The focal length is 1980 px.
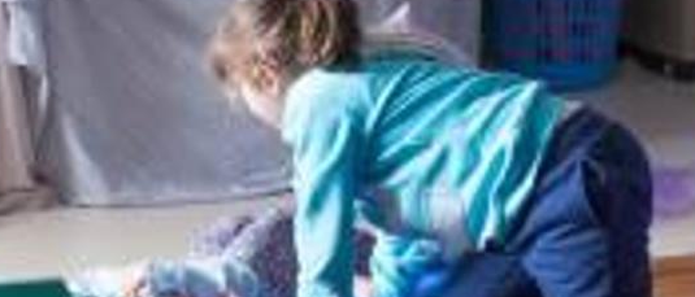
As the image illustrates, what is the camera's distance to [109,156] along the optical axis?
3.77 meters

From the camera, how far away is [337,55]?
2232 mm

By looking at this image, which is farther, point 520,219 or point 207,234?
point 207,234

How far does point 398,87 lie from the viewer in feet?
7.20

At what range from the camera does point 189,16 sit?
12.4ft

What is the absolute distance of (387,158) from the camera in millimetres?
2189

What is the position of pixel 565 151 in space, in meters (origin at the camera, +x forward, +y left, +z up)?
(2.12, -0.23, 0.00)

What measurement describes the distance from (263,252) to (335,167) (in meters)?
0.84

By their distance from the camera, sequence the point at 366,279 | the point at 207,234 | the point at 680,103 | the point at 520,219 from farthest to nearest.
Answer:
the point at 680,103, the point at 207,234, the point at 366,279, the point at 520,219

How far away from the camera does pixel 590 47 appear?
4.72 metres

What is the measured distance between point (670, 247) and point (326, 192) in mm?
1480

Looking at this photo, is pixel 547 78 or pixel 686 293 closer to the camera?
pixel 686 293

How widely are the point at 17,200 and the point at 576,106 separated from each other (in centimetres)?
178

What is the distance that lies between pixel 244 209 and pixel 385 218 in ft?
4.89

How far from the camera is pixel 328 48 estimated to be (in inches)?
87.6

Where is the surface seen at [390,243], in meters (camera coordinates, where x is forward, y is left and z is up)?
(2.38, -0.05, -0.11)

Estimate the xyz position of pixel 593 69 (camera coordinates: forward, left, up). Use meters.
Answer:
(4.75, -0.59, 0.19)

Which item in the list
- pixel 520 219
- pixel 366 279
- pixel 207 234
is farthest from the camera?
pixel 207 234

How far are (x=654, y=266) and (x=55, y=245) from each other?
105 cm

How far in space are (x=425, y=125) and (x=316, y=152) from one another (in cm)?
12

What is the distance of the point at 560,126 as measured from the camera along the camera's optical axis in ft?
7.02

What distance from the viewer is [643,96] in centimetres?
470

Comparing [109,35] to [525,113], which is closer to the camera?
[525,113]
